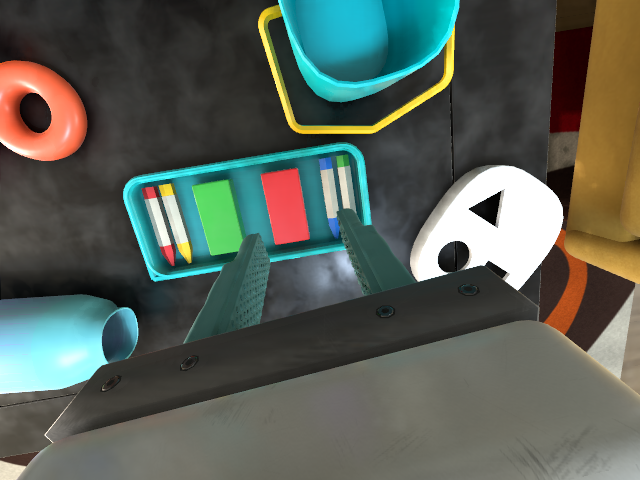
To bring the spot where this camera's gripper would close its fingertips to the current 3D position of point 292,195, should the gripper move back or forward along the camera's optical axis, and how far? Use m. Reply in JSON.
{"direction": "forward", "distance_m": 0.114}

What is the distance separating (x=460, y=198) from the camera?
0.305 meters

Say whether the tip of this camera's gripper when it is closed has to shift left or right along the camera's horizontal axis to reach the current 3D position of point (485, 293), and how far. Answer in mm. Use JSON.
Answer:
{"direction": "right", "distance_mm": 50}

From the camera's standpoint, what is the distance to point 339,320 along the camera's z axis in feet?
0.227

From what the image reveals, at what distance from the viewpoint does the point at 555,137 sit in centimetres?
75.7

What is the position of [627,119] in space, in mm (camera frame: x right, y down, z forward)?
(540, -212, 486)

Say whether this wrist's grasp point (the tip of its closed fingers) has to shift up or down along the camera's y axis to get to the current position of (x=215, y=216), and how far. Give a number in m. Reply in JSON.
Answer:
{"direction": "up", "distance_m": 0.024}

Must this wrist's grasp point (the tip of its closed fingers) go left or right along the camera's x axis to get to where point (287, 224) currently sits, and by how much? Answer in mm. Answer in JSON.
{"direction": "left", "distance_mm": 24}

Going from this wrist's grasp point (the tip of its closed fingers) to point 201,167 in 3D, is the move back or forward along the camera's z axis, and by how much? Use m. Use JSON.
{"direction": "forward", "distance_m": 0.096}

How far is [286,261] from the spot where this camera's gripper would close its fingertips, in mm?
163

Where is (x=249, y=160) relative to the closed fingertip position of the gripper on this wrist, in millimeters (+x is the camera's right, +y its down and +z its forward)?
(-60, -80, 97)

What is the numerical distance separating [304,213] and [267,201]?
0.042 meters

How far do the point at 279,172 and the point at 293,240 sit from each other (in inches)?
2.98

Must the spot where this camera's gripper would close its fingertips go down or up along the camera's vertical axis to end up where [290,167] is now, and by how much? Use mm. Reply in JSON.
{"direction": "up", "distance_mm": 80}

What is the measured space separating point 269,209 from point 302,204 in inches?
1.43

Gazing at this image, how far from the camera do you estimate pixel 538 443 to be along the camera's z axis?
0.121 feet

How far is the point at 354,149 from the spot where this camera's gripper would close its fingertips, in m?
0.143

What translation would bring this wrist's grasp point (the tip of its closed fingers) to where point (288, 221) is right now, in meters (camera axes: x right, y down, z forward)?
(-0.023, -0.019, 0.121)

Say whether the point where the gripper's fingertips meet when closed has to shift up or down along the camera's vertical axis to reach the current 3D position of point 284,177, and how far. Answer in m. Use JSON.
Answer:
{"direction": "up", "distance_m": 0.065}

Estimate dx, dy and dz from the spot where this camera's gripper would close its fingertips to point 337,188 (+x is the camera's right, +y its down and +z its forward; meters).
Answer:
(0.032, -0.058, 0.134)
